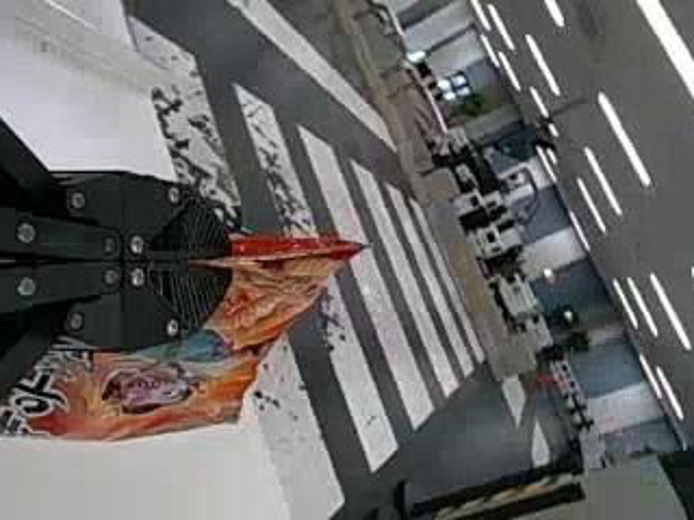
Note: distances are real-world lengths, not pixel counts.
Input: The spot at pixel (191, 81) and the spot at pixel (597, 57): distance?
Output: 4.96 m
Input: Estimate how far from the lens the spot at pixel (543, 248) is.
Output: 13.71 m
Input: The spot at pixel (463, 68): less than 28 m from camera?
Output: yes
Input: distance from camera to the spot at pixel (547, 206)?
Output: 13.66 m
Input: The spot at pixel (191, 81) or the spot at pixel (597, 57): which one is nearer the camera?
Output: the spot at pixel (191, 81)
Input: I'd like to know the distance between the spot at pixel (463, 68) and the spot at pixel (150, 466).
Output: 14.44 m
